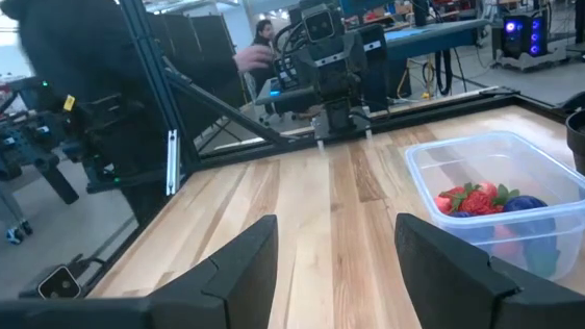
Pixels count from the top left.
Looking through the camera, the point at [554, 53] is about 157.1 inches away.
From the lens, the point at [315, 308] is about 12.6 inches away.
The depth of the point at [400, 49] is 42.7 inches.
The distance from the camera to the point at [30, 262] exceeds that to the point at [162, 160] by 61.3 inches.
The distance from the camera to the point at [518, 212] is 9.4 inches.
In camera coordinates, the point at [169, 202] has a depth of 26.5 inches.
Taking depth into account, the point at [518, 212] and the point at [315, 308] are 7.6 inches apart.
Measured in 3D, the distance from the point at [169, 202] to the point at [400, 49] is 33.4 inches.
